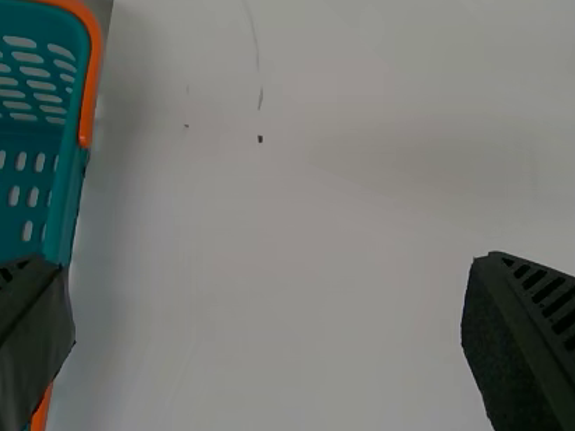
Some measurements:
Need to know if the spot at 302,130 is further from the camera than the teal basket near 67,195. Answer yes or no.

yes

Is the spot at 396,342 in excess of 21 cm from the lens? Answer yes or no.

yes

